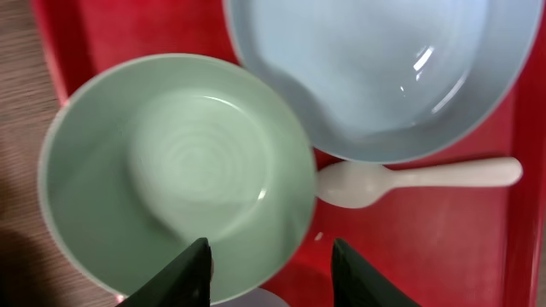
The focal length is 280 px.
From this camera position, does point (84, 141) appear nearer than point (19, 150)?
Yes

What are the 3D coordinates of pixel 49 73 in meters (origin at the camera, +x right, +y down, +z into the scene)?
(-0.123, -0.044, 0.150)

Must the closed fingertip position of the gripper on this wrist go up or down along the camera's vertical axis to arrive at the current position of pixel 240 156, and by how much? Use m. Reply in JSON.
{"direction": "up", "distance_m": 0.033}

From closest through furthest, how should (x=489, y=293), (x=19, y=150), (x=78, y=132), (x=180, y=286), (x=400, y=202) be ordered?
(x=180, y=286) < (x=78, y=132) < (x=19, y=150) < (x=400, y=202) < (x=489, y=293)

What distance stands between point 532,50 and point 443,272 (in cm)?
17.2

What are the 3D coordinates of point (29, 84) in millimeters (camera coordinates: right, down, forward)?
(-133, -38, 150)

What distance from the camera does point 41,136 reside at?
15.6cm

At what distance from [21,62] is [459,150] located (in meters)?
0.279

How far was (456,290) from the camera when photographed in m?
0.224

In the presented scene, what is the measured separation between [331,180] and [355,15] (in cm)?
10.3

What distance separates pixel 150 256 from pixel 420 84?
0.655 ft

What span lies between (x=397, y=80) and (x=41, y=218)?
0.776ft

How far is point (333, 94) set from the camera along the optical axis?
0.174m

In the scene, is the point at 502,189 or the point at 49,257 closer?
the point at 49,257

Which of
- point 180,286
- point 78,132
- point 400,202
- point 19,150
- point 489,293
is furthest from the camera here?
point 489,293

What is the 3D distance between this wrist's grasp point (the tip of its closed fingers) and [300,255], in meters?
0.107

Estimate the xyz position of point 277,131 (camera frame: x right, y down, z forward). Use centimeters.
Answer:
(0.2, -1.2, 14.7)

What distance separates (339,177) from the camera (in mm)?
179

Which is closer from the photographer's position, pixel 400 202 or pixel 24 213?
pixel 24 213

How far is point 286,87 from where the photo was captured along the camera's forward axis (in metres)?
0.168

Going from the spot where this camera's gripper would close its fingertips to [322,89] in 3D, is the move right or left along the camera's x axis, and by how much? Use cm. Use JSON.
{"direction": "right", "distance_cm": 3.1}

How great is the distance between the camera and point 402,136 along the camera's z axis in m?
0.182

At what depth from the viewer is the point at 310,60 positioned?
0.551 ft

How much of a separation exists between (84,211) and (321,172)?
13.1 centimetres

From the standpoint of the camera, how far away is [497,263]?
22.5 cm

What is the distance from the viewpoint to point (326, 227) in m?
0.192

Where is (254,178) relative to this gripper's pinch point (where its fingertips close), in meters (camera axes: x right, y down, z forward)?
(-0.011, -0.018, 0.081)
